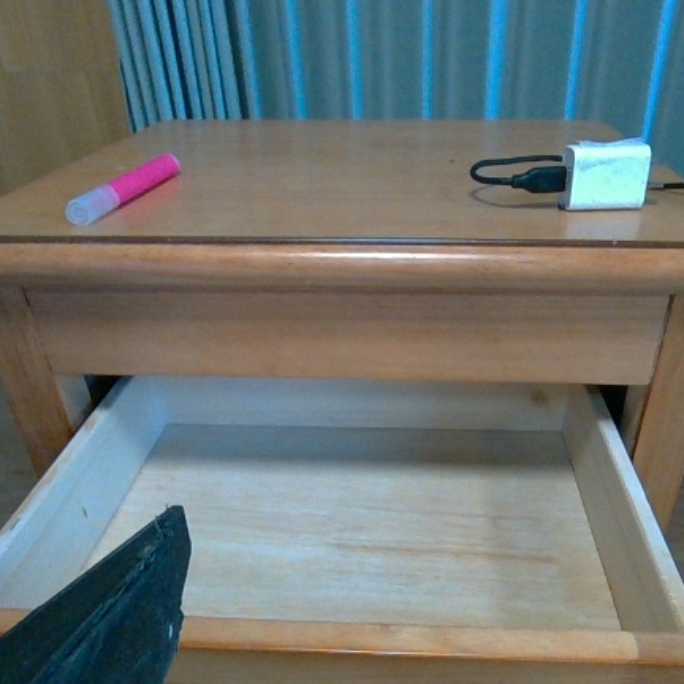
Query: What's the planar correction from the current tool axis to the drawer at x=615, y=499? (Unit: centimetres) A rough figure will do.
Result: right: 13 cm / down: 18 cm
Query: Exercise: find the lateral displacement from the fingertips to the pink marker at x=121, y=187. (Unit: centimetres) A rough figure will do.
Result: left: 18 cm
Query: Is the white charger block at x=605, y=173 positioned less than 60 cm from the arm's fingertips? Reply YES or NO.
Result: YES
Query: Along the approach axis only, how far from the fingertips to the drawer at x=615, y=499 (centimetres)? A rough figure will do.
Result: 22 cm
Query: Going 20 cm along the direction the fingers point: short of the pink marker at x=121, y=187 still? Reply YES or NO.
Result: YES
